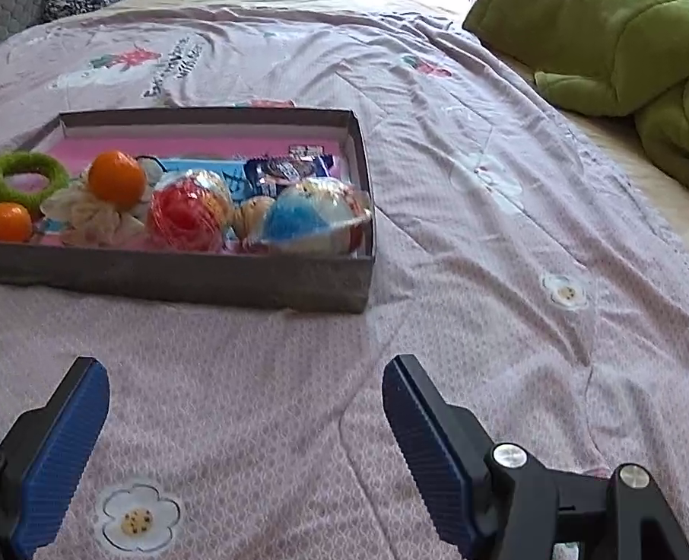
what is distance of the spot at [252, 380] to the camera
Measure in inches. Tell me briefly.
Close to 8.4 inches.
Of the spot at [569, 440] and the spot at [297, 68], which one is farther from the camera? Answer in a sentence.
The spot at [297, 68] is deeper.
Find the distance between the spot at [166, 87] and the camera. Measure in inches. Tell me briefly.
19.9 inches or so.
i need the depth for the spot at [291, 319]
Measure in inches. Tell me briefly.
Looks like 9.9 inches.
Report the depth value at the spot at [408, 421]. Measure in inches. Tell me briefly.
About 4.1 inches.
